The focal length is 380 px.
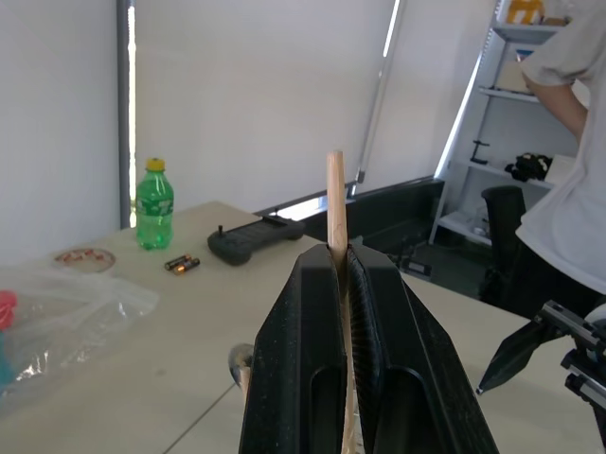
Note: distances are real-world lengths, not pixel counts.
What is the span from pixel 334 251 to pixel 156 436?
0.336 meters

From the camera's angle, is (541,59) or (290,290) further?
(541,59)

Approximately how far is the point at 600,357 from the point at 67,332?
0.465 m

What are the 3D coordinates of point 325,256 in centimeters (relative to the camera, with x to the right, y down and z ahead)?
(0.5, 0.6, 8.5)

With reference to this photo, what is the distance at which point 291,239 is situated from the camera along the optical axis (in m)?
0.789

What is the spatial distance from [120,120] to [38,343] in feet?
2.059

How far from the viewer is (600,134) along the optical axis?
2.618ft

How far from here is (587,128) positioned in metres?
0.826

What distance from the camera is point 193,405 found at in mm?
373

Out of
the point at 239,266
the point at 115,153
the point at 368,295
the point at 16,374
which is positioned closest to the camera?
the point at 368,295

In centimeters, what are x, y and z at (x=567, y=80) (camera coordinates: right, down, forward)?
(62.5, -34.9, 86.6)

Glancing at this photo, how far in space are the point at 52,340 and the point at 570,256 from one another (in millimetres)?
997

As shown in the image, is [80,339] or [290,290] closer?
[290,290]

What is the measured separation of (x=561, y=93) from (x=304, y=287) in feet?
3.447

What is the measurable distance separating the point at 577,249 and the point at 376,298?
3.248ft

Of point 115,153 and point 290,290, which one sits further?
point 115,153

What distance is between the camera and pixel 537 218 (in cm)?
89.6

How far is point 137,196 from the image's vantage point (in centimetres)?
61.6

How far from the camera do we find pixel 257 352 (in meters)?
0.065

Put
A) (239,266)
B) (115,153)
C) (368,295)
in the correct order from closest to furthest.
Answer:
(368,295), (239,266), (115,153)

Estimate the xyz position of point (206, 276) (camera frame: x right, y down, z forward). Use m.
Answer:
(-0.154, 0.078, 0.598)

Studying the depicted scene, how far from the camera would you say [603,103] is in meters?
0.795

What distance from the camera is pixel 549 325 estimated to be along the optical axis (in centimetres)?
26.2
